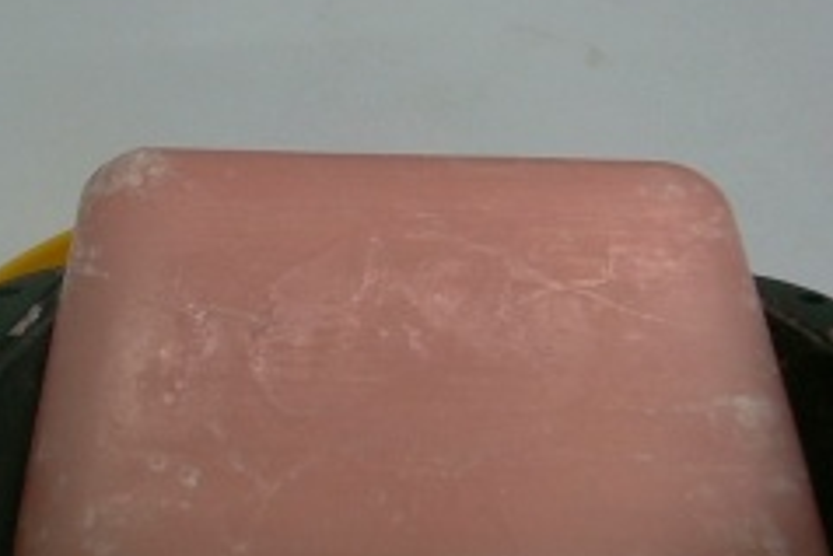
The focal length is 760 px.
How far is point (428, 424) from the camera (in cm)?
7.3
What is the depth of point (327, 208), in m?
0.084
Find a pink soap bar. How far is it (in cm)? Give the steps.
Location: (414, 431)
Edges: (42, 395), (787, 404)
Size in the image = sqrt((787 - 42)^2 + (404 - 395)^2) = 745 px
True size: about 7.4 cm
Distance from the camera = focal length * true size / size in the image = 760 * 7.4 / 745 = 7.5 cm
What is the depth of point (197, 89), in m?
0.213
